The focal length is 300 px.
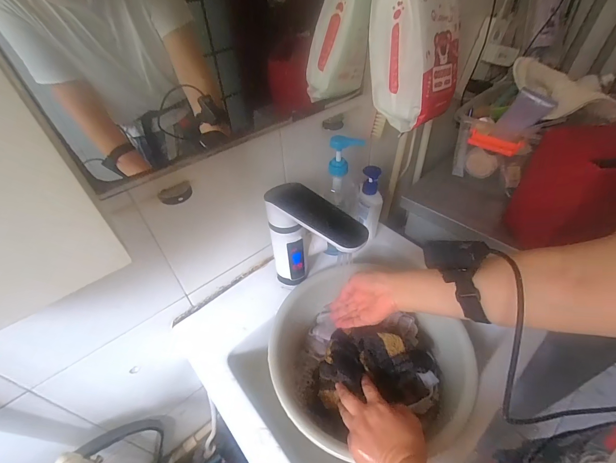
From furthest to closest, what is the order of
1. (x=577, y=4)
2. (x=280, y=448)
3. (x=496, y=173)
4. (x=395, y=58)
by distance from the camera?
(x=577, y=4) → (x=496, y=173) → (x=395, y=58) → (x=280, y=448)

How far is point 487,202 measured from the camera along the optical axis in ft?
2.305

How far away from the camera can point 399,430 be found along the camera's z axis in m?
0.387

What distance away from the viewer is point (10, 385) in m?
0.430

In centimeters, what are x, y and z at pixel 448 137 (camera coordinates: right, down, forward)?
(42.5, -28.2, 90.4)

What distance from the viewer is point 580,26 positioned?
2.653 ft

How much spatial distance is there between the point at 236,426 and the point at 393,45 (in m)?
0.642

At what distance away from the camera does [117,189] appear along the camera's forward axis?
1.249 ft

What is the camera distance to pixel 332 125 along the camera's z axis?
0.572 meters

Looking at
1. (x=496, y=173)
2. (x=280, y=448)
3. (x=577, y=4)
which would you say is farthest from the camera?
(x=577, y=4)

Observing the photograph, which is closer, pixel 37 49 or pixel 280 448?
pixel 280 448

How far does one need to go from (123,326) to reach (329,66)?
0.603 meters

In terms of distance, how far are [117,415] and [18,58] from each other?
803mm

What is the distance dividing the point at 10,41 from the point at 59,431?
0.798 meters

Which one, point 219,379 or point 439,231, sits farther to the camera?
point 439,231

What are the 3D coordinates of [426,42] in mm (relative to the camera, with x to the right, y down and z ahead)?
(178, -284, 452)

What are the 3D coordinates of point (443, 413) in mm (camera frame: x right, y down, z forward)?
(226, 305, 502)

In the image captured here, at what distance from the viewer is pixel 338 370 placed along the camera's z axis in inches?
19.58

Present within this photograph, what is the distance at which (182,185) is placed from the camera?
1.419 ft

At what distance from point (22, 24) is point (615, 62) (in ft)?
4.837

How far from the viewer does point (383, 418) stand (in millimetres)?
402

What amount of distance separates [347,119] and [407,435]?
54.1 centimetres
